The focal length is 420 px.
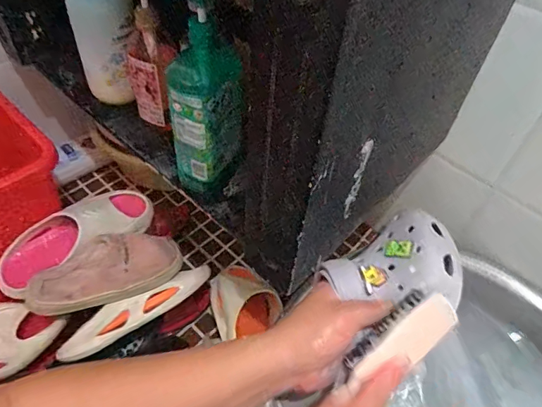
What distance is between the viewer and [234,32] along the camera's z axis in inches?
18.09

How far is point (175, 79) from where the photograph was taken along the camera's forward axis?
1.582 ft

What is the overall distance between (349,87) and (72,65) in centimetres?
61.4

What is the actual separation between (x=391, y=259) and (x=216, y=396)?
0.643 ft

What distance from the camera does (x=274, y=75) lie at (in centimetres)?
53.6

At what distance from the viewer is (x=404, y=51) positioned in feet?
1.949

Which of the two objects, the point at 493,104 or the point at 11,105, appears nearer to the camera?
the point at 493,104

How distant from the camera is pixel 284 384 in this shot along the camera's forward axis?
33.7 cm

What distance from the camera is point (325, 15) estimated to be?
50.5 centimetres

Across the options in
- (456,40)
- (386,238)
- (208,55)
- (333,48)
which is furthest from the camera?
(456,40)

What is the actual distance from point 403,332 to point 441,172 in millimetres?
531

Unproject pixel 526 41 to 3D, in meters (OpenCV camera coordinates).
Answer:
(0.377, -0.240, 0.591)

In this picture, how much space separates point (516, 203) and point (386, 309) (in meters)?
0.523

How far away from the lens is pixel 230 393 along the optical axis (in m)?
0.326

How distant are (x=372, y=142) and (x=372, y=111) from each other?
60mm

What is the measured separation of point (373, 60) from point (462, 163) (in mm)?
301

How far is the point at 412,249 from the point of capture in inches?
14.85

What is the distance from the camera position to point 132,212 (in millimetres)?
794

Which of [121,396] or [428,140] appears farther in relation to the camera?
[428,140]

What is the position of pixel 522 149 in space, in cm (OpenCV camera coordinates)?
(42.6, -9.2, 68.6)

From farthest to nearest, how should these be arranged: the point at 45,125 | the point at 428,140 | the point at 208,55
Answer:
the point at 45,125, the point at 428,140, the point at 208,55

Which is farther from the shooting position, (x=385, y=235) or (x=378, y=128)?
(x=378, y=128)

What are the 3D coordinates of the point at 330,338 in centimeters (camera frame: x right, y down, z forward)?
(4.8, 10.7, 33.9)
